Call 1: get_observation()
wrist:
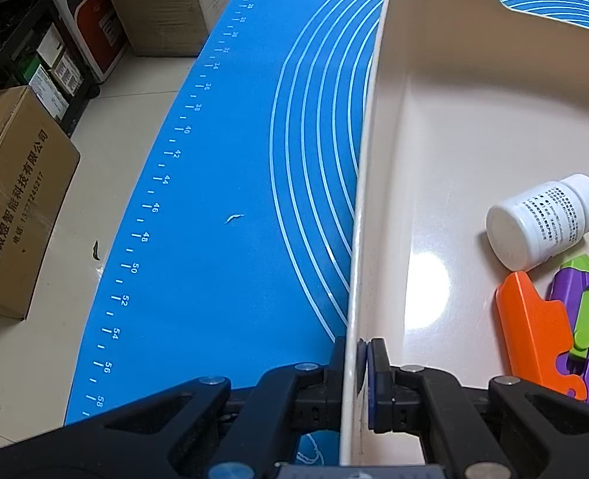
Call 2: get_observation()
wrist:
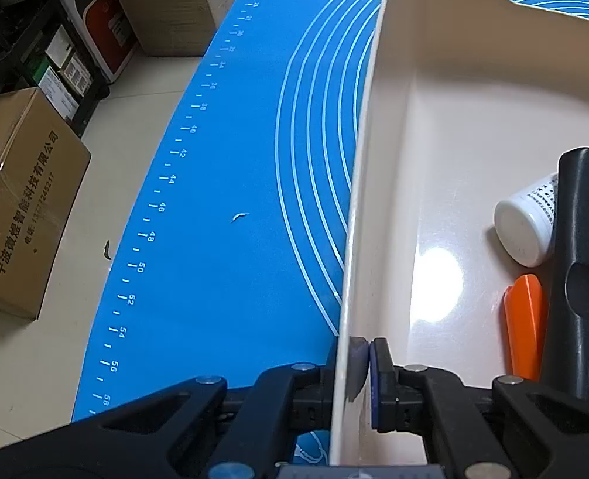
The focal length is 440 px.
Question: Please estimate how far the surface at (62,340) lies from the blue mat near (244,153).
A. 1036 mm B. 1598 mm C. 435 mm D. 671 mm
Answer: D

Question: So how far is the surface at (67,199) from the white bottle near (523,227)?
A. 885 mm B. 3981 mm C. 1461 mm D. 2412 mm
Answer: A

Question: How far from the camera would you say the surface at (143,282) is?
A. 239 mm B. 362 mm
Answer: A

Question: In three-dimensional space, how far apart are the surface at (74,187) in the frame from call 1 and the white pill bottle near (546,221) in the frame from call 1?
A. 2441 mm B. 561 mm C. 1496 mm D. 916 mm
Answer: D

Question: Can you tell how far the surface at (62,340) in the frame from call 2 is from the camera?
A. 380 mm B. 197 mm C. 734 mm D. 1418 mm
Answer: C

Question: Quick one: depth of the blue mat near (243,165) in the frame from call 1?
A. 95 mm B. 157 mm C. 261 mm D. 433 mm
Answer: C

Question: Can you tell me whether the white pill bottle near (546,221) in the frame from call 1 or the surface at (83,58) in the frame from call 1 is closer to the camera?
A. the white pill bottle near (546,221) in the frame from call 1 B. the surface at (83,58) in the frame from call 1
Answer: A

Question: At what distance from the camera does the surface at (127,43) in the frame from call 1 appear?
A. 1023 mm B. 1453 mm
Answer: A

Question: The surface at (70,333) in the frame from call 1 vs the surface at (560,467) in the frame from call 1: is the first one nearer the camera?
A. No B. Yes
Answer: A

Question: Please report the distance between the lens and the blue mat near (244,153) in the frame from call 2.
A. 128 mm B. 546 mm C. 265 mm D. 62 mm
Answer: C

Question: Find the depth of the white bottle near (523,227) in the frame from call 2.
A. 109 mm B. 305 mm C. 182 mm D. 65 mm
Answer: C

